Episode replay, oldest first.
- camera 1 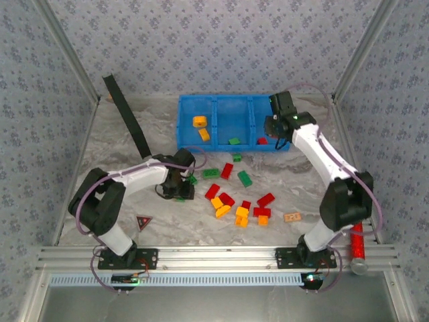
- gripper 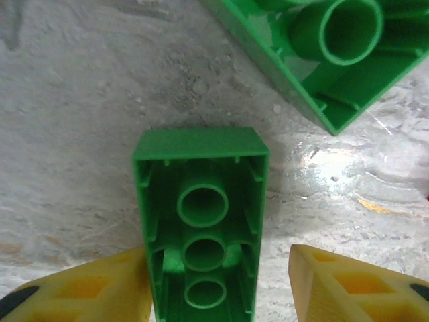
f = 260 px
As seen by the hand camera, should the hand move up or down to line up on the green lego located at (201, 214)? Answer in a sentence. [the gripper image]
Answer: Camera frame says up.
